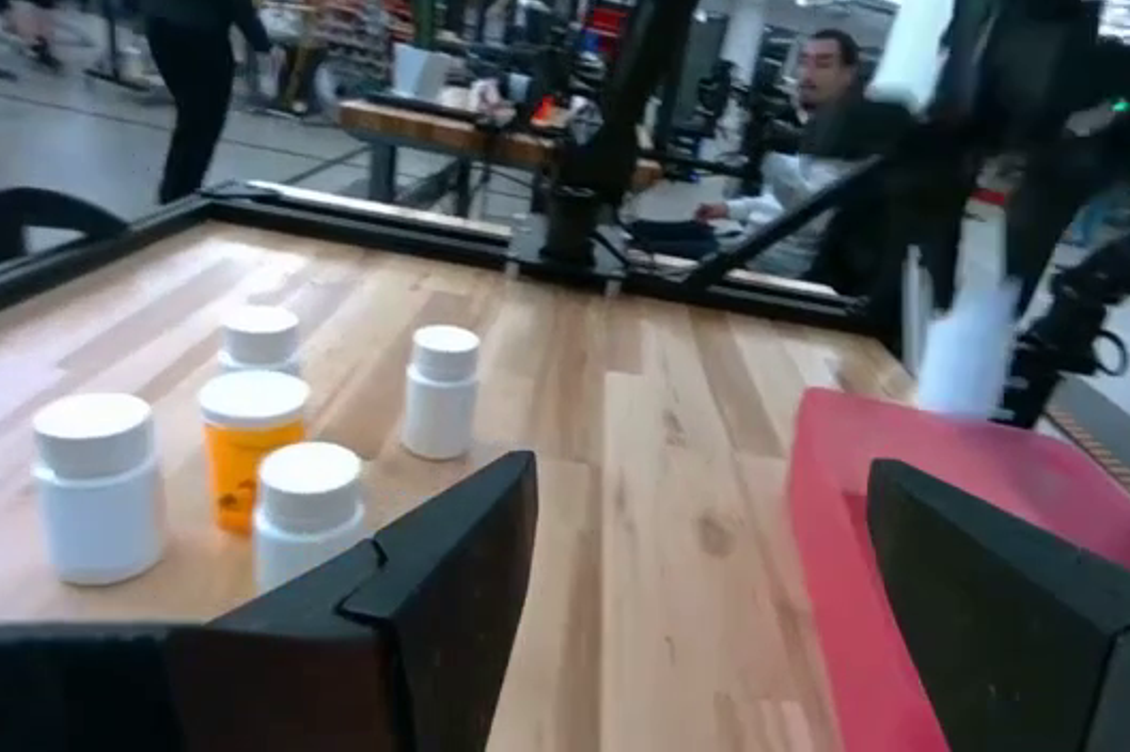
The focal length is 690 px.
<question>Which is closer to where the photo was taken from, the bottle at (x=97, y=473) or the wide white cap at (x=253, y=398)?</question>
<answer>The bottle is nearer.</answer>
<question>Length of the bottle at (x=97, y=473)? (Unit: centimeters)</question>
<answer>Best guess, 7.7 centimeters.</answer>
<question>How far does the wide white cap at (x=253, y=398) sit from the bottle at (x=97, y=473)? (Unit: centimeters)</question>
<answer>approx 6.4 centimeters</answer>
